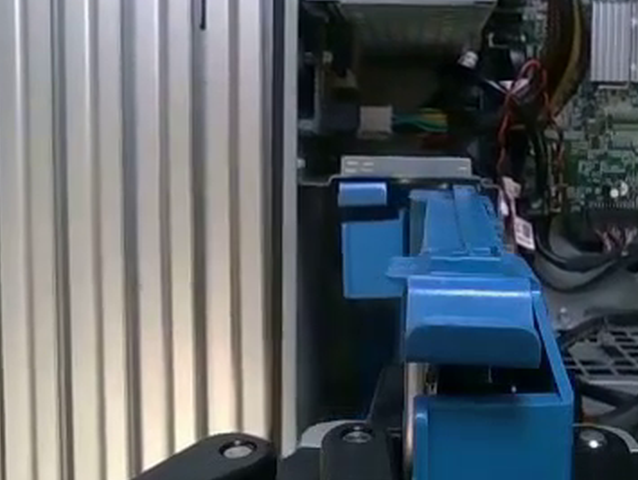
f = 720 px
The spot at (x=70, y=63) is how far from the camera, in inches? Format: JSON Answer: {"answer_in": 15.8}
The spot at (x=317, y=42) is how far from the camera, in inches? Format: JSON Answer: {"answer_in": 10.0}
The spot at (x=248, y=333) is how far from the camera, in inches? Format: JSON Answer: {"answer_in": 16.3}
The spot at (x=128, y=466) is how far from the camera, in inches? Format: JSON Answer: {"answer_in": 16.9}
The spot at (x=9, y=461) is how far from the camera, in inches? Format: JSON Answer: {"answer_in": 17.0}
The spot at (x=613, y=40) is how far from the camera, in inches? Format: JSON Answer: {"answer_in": 13.5}
